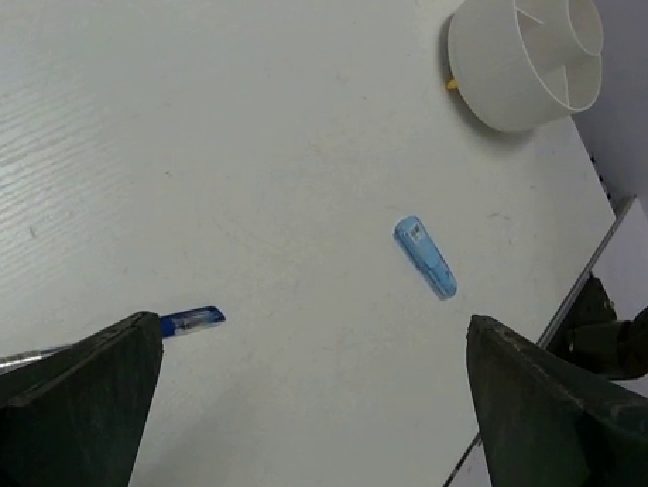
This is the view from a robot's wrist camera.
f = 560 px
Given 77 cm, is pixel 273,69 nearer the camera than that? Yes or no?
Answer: yes
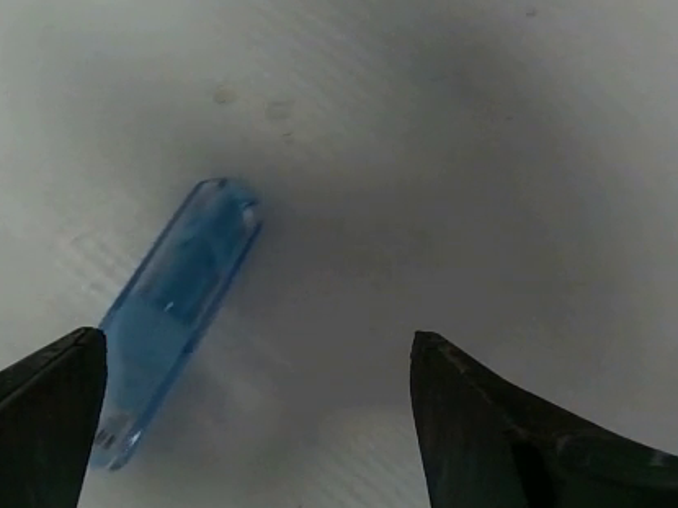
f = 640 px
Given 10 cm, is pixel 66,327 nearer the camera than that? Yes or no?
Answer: no
